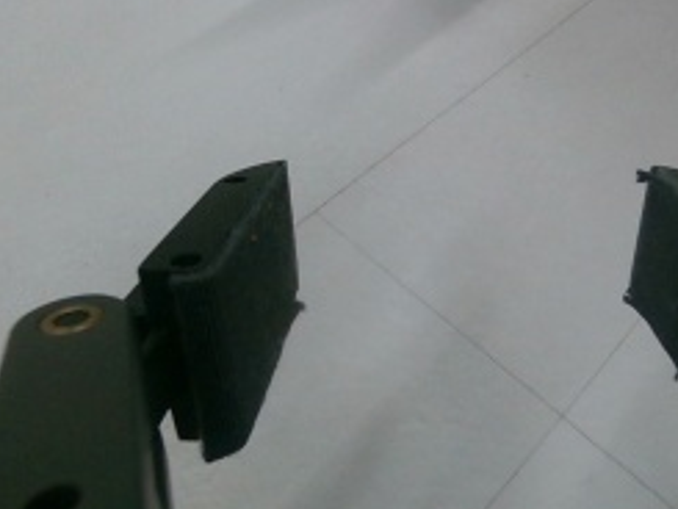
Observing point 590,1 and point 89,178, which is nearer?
point 89,178

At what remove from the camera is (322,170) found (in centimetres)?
19.5

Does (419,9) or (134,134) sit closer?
(134,134)

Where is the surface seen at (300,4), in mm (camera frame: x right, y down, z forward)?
(-14, -99, 244)

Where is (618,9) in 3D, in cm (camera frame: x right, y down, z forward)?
(11.1, -9.8, 22.8)

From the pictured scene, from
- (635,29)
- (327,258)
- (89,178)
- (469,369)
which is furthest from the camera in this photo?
(635,29)

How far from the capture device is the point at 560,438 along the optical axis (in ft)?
0.466

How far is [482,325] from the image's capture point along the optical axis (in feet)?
0.528

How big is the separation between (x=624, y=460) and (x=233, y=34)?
19.9cm

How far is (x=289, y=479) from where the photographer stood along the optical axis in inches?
5.67

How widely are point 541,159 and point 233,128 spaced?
0.336ft

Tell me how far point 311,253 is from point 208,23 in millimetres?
116

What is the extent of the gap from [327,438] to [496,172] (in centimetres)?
9.8

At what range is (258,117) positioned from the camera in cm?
21.1

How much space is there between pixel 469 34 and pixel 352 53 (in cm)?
4.5

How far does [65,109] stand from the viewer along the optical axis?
0.220m

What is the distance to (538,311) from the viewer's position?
0.161 m

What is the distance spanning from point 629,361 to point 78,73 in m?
0.208

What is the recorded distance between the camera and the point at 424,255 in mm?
174

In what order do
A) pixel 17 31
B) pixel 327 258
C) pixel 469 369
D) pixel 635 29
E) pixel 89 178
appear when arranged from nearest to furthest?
1. pixel 469 369
2. pixel 327 258
3. pixel 89 178
4. pixel 635 29
5. pixel 17 31

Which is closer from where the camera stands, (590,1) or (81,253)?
(81,253)

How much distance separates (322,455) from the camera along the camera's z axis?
0.480 feet

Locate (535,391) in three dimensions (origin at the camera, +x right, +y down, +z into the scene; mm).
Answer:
(51, 35, 149)
